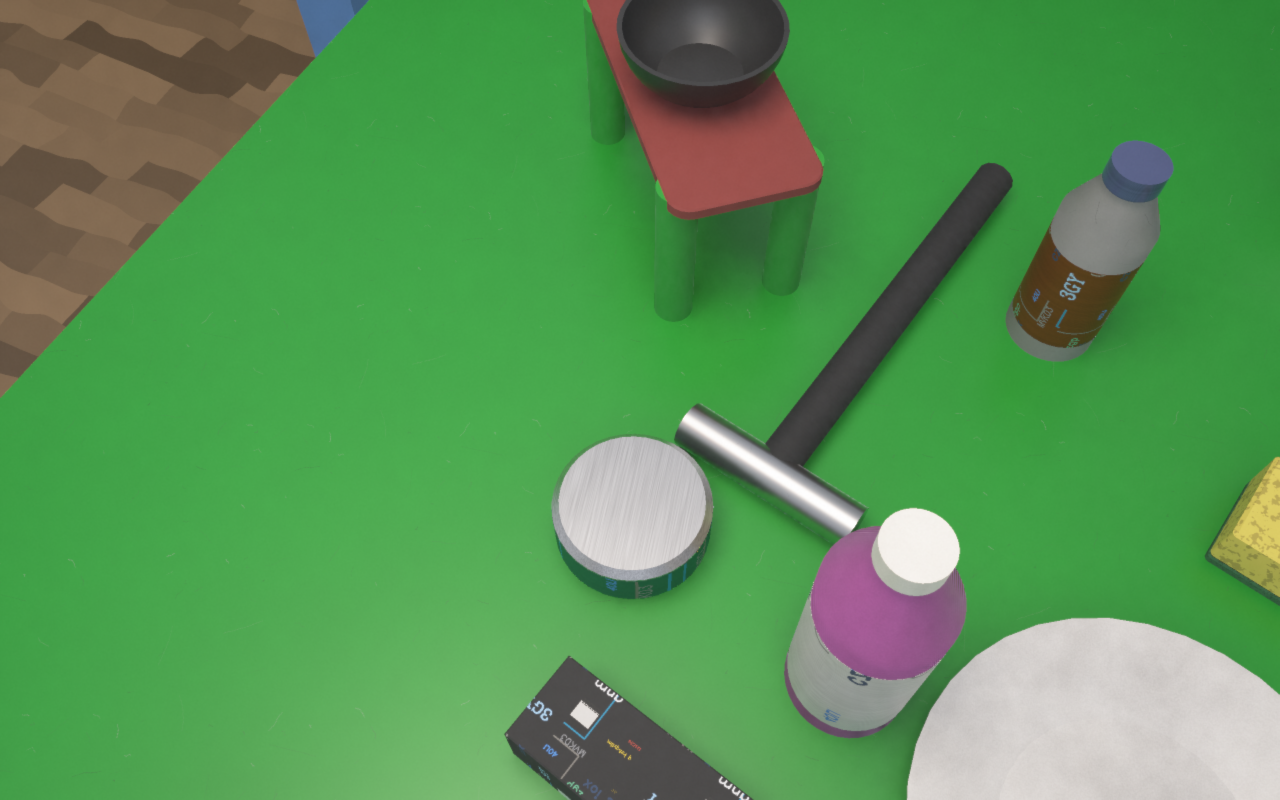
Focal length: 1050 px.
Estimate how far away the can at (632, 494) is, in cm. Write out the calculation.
Real size ≈ 8.7 cm
Endpoints: (632, 434), (632, 598)
Apparent size = 598 - 434 = 164 px
Distance = focal length * real size / apparent size = 1050 * 8.7 / 164 = 55.7 cm
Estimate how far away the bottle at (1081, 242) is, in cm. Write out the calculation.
Real size ≈ 5.2 cm
Endpoints: (1051, 223), (1134, 276)
Apparent size = sqrt((1134 - 1051)^2 + (276 - 223)^2) = 98 px
Distance = focal length * real size / apparent size = 1050 * 5.2 / 98 = 55.7 cm
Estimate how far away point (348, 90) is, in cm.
75.5
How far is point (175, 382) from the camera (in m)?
0.627
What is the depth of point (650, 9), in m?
0.598
